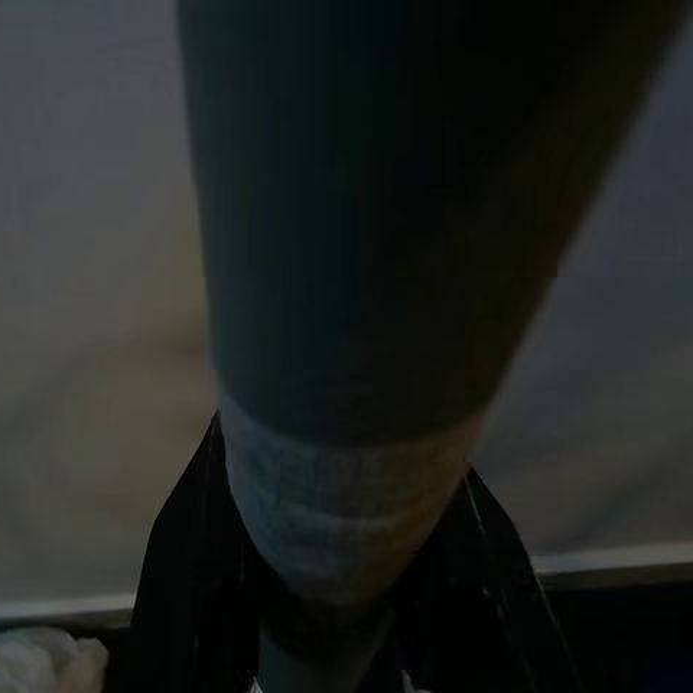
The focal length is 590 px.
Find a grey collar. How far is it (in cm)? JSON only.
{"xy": [338, 506], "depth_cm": 5.7}
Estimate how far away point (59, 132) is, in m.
0.199
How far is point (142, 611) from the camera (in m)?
0.062
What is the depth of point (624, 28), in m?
0.045
